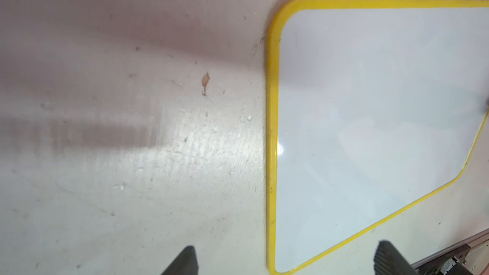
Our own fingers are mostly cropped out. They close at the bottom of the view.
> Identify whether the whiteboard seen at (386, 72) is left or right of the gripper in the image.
Right.
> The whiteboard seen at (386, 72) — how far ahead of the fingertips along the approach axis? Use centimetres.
11.8 centimetres.
